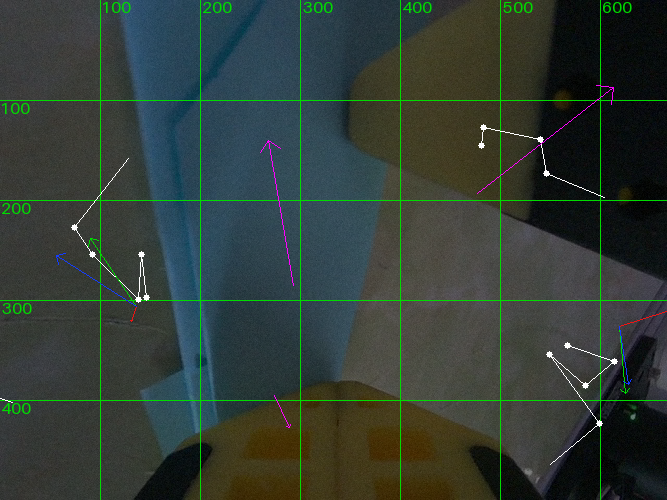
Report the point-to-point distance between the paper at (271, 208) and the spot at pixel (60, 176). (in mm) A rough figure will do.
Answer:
The distance of the paper at (271, 208) from the spot at pixel (60, 176) is about 34 millimetres.
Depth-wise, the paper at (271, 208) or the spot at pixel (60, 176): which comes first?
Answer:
Comparing the paper at (271, 208) with the spot at pixel (60, 176), the nearer to the camera is the spot at pixel (60, 176).
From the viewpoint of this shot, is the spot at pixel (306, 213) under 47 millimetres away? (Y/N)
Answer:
N
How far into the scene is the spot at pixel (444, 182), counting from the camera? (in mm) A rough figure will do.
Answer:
The z-distance from the camera to the spot at pixel (444, 182) is 68 millimetres.
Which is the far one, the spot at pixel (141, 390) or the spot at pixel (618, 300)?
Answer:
Of the spot at pixel (141, 390) and the spot at pixel (618, 300), the camera is farther from the spot at pixel (618, 300).
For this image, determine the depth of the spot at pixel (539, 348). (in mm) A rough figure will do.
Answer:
The spot at pixel (539, 348) appears at a camera distance of 193 millimetres.
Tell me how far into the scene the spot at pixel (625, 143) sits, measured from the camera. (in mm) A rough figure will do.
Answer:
The z-distance from the camera to the spot at pixel (625, 143) is 55 millimetres.
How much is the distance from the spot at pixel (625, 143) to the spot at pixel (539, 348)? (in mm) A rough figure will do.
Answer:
The 3D distance between the spot at pixel (625, 143) and the spot at pixel (539, 348) comes to 161 millimetres.
